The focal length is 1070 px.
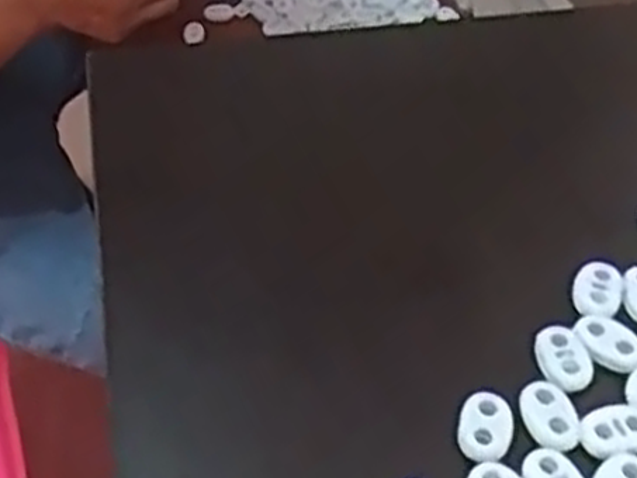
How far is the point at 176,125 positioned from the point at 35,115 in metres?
0.484

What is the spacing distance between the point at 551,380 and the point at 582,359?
14mm

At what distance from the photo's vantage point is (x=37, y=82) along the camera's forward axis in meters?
0.811

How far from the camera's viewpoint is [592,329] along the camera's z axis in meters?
0.355

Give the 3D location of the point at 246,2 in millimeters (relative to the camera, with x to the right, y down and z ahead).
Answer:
(-57, -190, 842)

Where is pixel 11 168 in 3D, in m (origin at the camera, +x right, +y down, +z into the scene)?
(-0.262, -0.060, 0.891)

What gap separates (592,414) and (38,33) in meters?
0.541

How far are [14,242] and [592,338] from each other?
575 millimetres

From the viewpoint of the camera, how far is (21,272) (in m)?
0.821

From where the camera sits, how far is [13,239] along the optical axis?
2.714ft

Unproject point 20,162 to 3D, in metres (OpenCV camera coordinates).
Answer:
(-0.254, -0.065, 0.889)

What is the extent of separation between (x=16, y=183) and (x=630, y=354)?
668 mm

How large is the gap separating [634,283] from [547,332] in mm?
40

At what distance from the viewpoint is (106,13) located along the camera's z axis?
744mm

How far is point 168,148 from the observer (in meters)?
0.396

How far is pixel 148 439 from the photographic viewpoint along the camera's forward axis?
12.62 inches

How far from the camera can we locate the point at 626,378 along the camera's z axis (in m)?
0.345

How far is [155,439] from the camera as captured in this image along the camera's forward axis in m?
0.321
